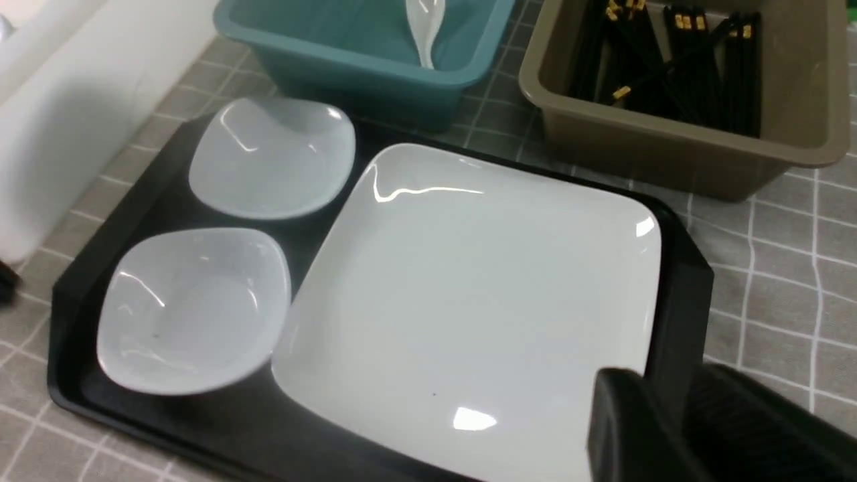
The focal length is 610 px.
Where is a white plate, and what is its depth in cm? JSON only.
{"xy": [477, 293], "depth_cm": 44.4}
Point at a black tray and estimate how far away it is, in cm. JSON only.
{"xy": [239, 429], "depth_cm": 39.6}
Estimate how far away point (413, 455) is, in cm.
37.6
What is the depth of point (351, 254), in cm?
46.2
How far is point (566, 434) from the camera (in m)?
0.386
